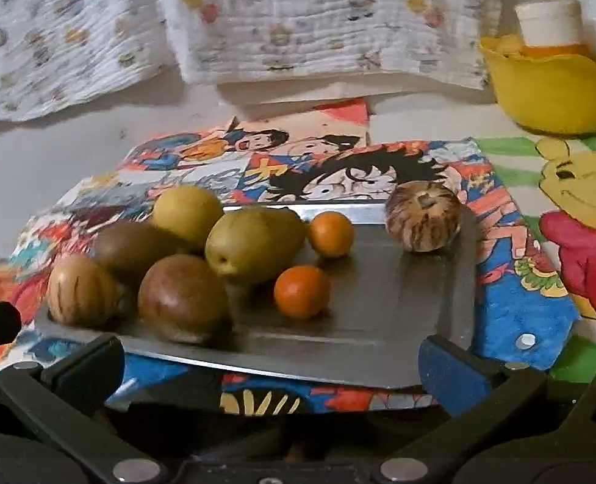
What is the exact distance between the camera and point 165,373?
0.248m

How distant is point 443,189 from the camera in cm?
29.7

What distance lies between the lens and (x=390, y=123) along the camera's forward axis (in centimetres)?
60.5

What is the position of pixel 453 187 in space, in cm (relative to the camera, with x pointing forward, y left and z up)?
(39.9, -14.2, 4.9)

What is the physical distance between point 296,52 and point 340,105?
10.4 centimetres

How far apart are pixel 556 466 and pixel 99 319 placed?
295 millimetres

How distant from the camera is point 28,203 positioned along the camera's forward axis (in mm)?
865

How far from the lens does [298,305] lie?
265 mm

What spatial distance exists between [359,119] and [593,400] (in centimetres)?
59.6

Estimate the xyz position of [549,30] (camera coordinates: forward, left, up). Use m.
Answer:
(0.409, -0.281, 0.230)

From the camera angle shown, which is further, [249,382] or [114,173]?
[114,173]

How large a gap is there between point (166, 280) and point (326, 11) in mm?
471

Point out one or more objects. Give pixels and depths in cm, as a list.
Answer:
- tray (388, 316): 26.6 cm

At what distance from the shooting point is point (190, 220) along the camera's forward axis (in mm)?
356

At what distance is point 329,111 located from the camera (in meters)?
0.650

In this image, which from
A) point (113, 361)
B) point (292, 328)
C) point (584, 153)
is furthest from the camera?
point (584, 153)

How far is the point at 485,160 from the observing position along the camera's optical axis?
415 millimetres

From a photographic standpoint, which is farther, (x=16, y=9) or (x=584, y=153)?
(x=16, y=9)
